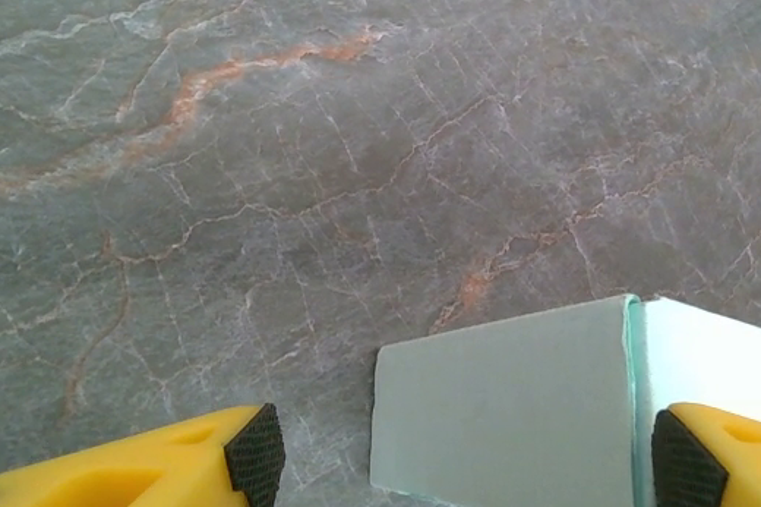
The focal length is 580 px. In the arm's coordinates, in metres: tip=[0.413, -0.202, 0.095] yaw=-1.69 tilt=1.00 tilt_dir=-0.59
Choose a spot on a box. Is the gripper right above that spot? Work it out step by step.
Box: pixel (508, 409)
Going straight down, the gripper lands at: (289, 446)
Error right in the image ~ 0.025 m
Error up in the image ~ 0.006 m
Image right, in the arm's axes = (cos(yaw), sin(yaw)) = (cos(-1.69), sin(-1.69)) = (-0.119, -0.993)
Image up, in the arm's axes = (-sin(yaw), cos(yaw)) = (0.993, -0.119)
Move = error right * image right + error up * image up = 0.025 * (-0.119, -0.993) + 0.006 * (0.993, -0.119) = (0.003, -0.026) m
New position = tip + move = (0.413, -0.202) + (0.003, -0.026) = (0.416, -0.228) m
Distance to move = sqrt(0.003**2 + (-0.026)**2) = 0.026 m
Lined up (within 0.02 m)? 0.026 >= 0.02, so no
